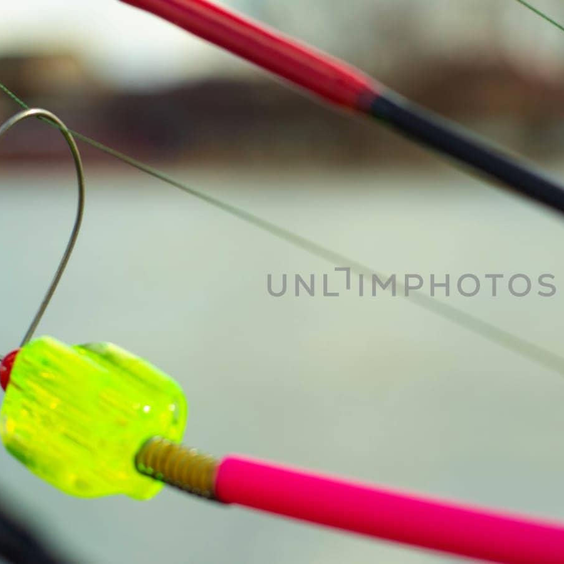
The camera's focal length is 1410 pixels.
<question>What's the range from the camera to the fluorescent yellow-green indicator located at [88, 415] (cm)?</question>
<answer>14.3 cm.</answer>
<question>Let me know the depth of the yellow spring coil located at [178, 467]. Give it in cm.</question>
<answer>13.5 cm.</answer>
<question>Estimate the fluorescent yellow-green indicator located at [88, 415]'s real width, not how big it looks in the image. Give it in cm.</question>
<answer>1.6 cm.</answer>
